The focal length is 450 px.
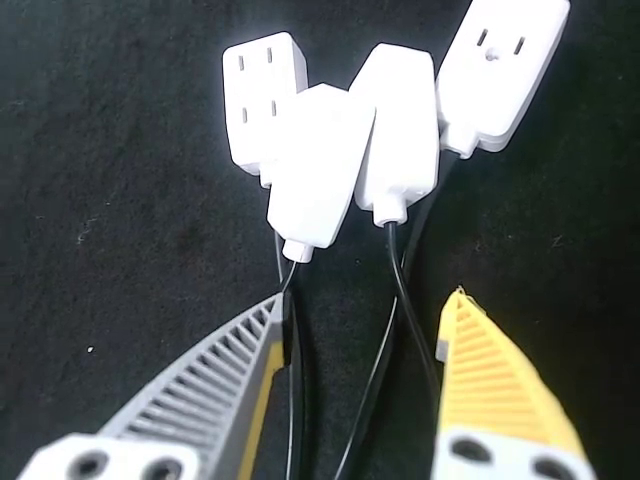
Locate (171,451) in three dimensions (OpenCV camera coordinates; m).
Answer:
(-0.023, 0.036, 0.075)

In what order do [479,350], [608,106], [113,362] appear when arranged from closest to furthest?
[479,350] → [608,106] → [113,362]

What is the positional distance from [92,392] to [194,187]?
0.09 m

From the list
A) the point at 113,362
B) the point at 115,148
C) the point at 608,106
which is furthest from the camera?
the point at 115,148

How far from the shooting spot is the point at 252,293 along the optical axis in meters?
0.17

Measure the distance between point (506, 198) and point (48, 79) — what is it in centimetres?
23.9

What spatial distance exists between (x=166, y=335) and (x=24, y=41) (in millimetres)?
205

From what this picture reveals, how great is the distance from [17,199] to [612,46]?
10.45 inches

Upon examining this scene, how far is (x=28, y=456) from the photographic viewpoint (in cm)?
18.4

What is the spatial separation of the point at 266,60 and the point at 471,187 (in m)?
0.09

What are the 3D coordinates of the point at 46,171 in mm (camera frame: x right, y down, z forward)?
(-131, -31, 227)

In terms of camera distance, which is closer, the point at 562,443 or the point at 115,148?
the point at 562,443

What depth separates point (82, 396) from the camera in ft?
0.60

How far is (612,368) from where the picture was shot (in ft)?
0.43

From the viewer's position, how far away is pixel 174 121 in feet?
0.69

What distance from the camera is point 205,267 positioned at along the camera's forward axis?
18.3cm

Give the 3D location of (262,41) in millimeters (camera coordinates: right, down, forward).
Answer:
(-18, -75, 177)

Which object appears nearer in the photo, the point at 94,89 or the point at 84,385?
the point at 84,385

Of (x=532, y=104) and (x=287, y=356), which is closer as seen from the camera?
(x=287, y=356)

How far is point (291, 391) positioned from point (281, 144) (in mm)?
86

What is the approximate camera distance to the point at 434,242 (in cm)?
15.8

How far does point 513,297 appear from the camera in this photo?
0.477ft

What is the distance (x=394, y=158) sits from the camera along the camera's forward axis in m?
0.15
